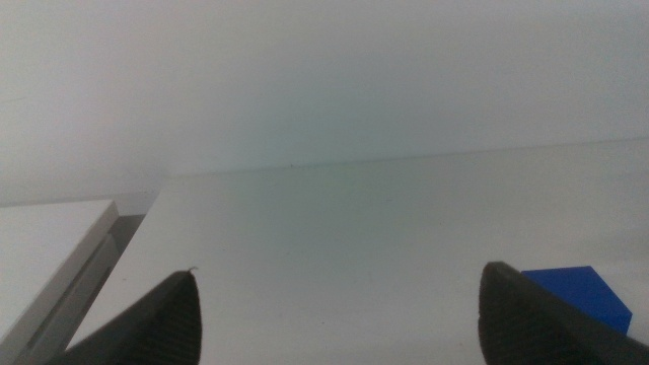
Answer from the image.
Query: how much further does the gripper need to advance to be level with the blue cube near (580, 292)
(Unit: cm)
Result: 15.2 cm
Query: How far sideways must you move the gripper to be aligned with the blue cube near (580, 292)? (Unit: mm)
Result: 163 mm to the right
